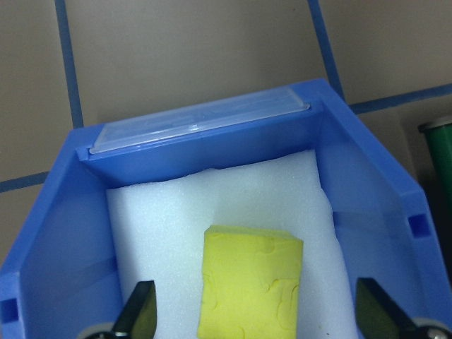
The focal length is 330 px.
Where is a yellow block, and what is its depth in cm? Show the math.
Position in the image: (248, 286)
Edge pixels: (203, 281), (299, 289)
Size in pixels = √((299 − 203)² + (289 − 281)²) = 96 px
True size ≈ 5.5 cm
Depth = focal length × true size ÷ size in pixels = 330 × 5.5 ÷ 96 = 18.9 cm
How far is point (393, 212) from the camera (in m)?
0.157
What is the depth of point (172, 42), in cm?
30.0
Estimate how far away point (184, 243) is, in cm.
25.6
